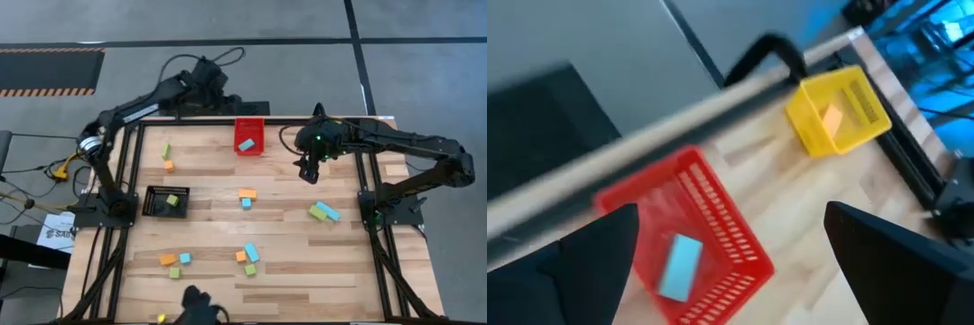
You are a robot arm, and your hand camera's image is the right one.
Input: After going 860 millimetres forward, am I still short of the yellow slotted bin near (839, 114)? True or false?
Output: False.
Input: The yellow slotted bin near (839, 114), relative to the gripper: left side or right side?
Output: Looks like right.
